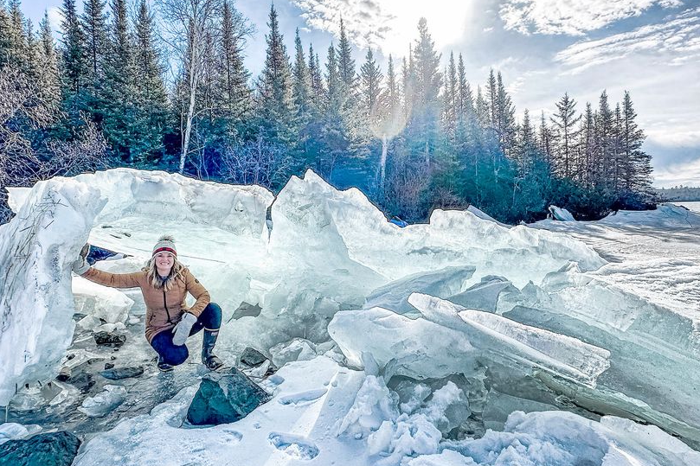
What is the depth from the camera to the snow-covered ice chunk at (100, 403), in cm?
283.2
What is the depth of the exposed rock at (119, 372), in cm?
329.3
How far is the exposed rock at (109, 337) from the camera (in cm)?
398.2
